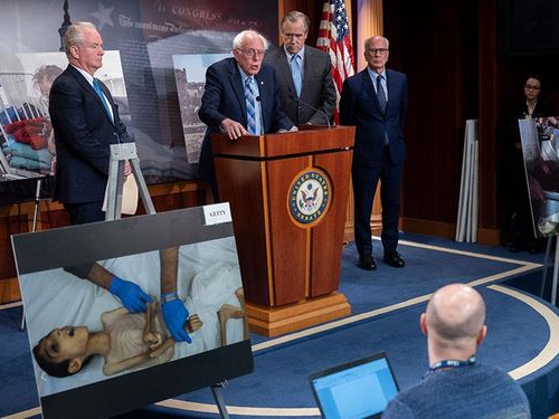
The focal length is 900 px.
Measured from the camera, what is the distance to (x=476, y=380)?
201 centimetres

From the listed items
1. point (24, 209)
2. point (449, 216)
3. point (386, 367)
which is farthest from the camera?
point (449, 216)

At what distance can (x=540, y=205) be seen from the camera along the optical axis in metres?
5.09

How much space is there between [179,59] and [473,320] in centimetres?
457

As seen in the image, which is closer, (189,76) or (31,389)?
(31,389)

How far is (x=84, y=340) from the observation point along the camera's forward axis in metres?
2.89

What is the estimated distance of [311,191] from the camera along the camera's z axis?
15.3 feet

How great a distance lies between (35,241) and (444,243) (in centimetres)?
509

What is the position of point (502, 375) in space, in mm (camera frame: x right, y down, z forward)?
(513, 383, 2055)

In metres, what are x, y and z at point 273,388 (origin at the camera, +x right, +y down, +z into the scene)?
(-0.03, 0.78, 3.94)

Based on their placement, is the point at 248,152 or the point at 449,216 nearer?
the point at 248,152

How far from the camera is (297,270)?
185 inches

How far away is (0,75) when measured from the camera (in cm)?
532

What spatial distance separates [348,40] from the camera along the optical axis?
22.9ft

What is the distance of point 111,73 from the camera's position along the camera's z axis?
5.82 m

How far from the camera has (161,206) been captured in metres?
6.40

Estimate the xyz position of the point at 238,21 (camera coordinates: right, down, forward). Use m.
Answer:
(-0.30, -1.40, 6.70)

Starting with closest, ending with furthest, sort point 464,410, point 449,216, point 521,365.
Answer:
point 464,410 → point 521,365 → point 449,216

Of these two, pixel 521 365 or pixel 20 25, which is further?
pixel 20 25

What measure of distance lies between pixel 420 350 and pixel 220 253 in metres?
1.56

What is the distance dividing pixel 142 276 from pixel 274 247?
5.17ft

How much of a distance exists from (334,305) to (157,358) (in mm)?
2025

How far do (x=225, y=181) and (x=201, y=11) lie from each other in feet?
7.26
